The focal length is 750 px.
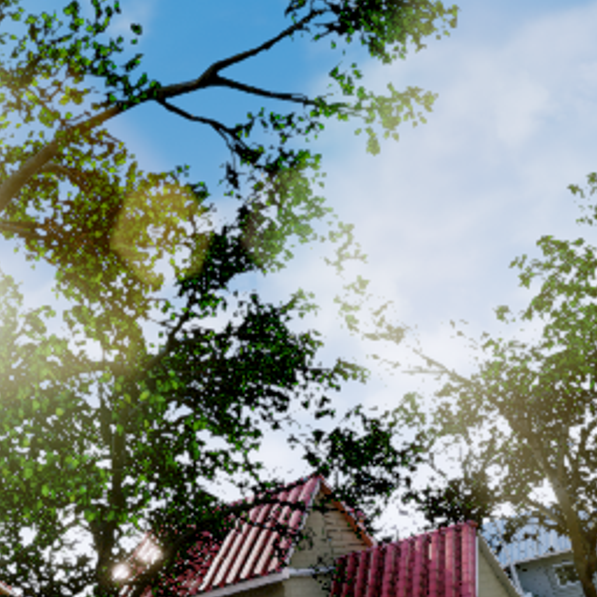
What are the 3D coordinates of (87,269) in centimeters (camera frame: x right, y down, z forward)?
(-593, -88, 2012)

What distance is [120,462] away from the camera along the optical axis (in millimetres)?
18784

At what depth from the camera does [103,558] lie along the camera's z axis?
1702 cm

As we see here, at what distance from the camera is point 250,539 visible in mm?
26790

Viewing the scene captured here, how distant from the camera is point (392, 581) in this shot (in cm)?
2583

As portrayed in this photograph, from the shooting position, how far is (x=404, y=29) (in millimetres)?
23304

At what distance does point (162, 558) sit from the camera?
17.7 metres

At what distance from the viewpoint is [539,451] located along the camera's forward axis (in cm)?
2837

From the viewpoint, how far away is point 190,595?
2555cm

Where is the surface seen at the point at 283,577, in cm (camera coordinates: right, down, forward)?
(-66, 851, 2418)

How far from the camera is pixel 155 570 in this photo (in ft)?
60.8
